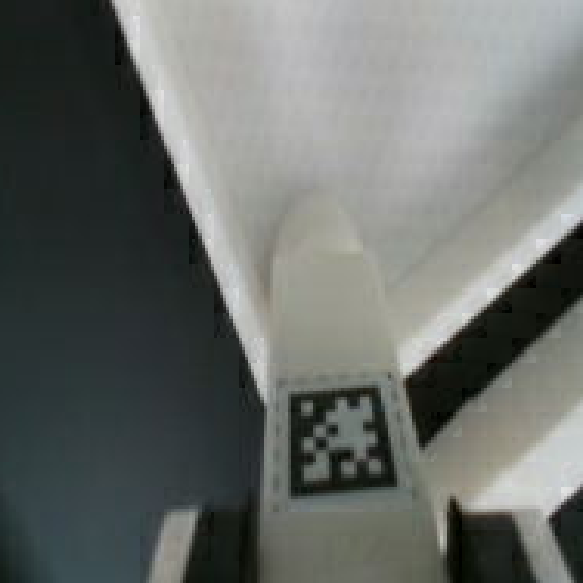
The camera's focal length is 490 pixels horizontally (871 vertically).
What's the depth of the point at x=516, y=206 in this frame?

17.2 cm

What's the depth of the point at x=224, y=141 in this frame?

17.0 cm

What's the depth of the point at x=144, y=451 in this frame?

19.7 cm

